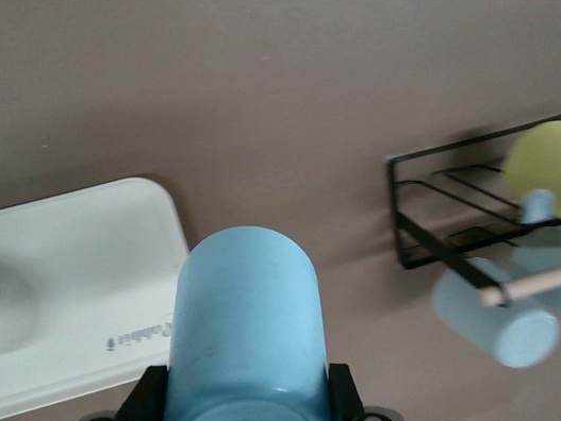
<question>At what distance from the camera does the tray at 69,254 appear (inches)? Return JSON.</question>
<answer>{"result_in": 15.5}</answer>
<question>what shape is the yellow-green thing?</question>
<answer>round, like a ball</answer>
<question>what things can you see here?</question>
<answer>there are light blue cups, a white tray, a black wire rack and a round yellow-green object on a brownish surface.</answer>
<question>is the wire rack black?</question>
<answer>yes, it's black</answer>
